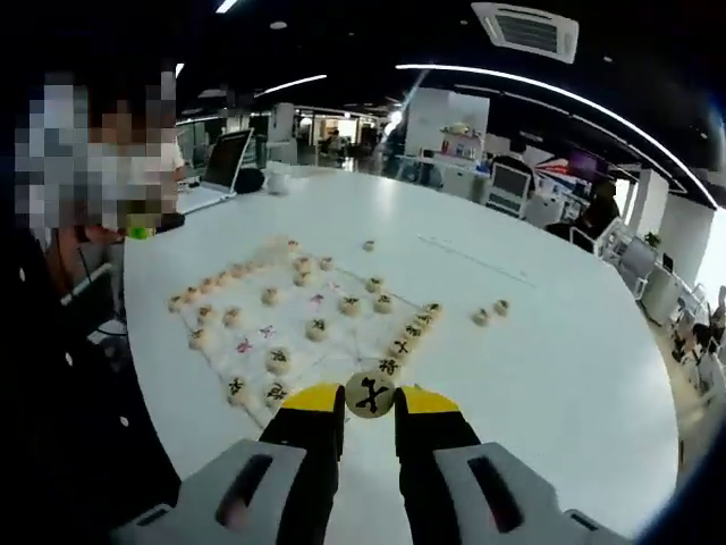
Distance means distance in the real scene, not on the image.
d(the spot at (499, 187), the spot at (528, 416))	104.1 inches
proximity winner the spot at (523, 231) vs the spot at (511, 276)	the spot at (511, 276)
viewer distance to the spot at (431, 362)	9.6 inches
viewer distance to the spot at (459, 78)	128.6 inches
depth diff the spot at (288, 198) - the spot at (528, 416)	21.5 inches
the spot at (499, 187) depth value	87.8 inches
Distance (the spot at (523, 231), the spot at (511, 276))	16.6 inches
